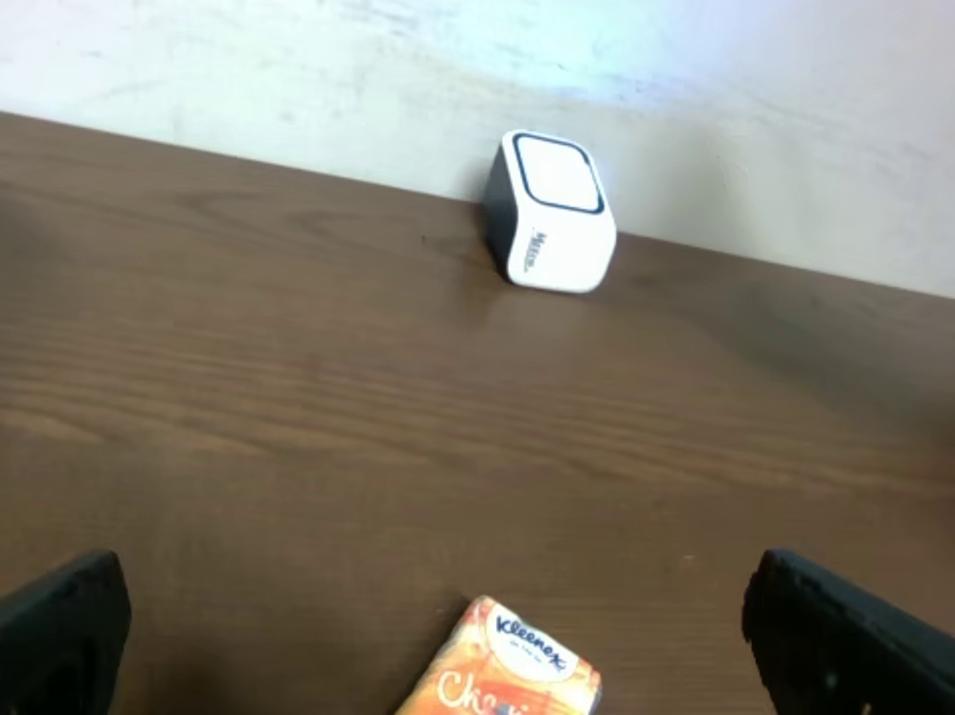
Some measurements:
Question: Ignoring left-right and up-down, how far ahead of the fingers along the gripper's axis is the orange Kleenex pack at (505, 672) in cm? Leave out the unit.
Answer: 8.5

Question: How much do I need to move up or down, in my own frame, to center the gripper on the orange Kleenex pack at (505, 672) in cm? Leave out the unit. Count up as positive.
Answer: -12.8

Question: Distance from the end of the fingers to the white barcode scanner at (551, 220), please. (Unit: cm) Leave out the unit.
Answer: 42.2

Question: Would you say the orange Kleenex pack at (505, 672) is left or right of the gripper?
Answer: right

